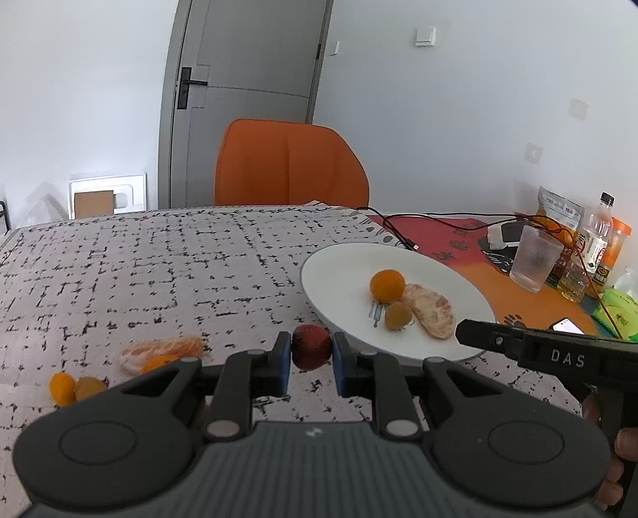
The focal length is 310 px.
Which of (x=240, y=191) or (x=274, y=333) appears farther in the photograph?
(x=240, y=191)

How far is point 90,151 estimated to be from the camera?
46.73 inches

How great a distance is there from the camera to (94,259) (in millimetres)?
300

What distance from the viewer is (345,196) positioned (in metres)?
0.875

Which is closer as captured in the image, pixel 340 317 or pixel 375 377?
pixel 375 377

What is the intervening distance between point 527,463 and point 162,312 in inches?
11.01

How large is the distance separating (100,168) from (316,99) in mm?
1291

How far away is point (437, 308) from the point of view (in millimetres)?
299

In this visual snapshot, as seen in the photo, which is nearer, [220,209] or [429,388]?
[429,388]

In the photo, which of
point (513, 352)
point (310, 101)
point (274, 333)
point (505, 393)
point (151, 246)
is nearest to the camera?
point (505, 393)

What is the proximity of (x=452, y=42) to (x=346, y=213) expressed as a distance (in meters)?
0.827

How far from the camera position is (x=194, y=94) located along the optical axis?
1.332m

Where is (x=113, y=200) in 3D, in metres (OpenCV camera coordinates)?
(-1.088, -0.319, 1.334)

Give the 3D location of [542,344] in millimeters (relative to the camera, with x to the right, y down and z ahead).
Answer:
(111, 41, 117)

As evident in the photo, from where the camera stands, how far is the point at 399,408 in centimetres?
6.7

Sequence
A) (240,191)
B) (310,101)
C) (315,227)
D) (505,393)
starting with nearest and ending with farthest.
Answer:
1. (505,393)
2. (315,227)
3. (240,191)
4. (310,101)

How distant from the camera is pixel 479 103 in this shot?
779 millimetres

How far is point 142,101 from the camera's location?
1.217 metres

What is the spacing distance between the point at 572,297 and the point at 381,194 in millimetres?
925

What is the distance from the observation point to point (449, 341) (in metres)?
0.275

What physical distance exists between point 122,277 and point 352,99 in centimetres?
139.5

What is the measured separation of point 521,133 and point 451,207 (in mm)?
358

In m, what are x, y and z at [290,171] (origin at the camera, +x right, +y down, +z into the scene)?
(-0.079, -0.249, 0.840)
